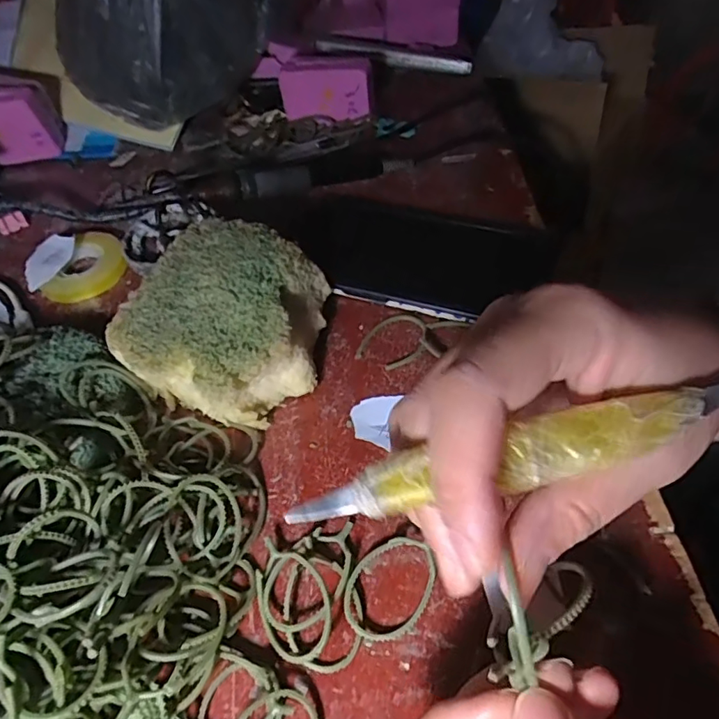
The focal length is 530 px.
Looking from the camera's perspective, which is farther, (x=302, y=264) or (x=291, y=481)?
(x=302, y=264)

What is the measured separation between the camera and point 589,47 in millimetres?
604

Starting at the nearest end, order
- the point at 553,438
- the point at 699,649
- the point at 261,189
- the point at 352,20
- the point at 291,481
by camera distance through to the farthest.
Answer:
the point at 553,438 → the point at 699,649 → the point at 291,481 → the point at 261,189 → the point at 352,20

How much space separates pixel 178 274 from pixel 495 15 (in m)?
0.456

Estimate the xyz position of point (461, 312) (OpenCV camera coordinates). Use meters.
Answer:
(0.058, -0.027, 0.304)

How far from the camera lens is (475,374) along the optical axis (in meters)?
0.134

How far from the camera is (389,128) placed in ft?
1.418

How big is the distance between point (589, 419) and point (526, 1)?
1.780 ft

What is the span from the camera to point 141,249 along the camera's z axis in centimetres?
36.9

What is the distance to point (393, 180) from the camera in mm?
390

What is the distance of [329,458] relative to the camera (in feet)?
0.876

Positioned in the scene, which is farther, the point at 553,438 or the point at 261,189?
the point at 261,189

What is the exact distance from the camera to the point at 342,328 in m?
0.315

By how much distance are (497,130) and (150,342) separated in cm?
31.5

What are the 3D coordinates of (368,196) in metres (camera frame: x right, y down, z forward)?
(0.007, -0.116, 0.381)

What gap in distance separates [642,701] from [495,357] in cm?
15.5

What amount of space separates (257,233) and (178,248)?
4.6 cm

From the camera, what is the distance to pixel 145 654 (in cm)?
19.9

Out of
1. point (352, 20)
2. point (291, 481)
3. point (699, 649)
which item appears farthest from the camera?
point (352, 20)

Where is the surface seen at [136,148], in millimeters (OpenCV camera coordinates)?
(-188, -178, 451)

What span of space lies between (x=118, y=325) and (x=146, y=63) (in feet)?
0.744

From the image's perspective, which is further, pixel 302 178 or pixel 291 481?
pixel 302 178

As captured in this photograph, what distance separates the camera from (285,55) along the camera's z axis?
45.1 cm
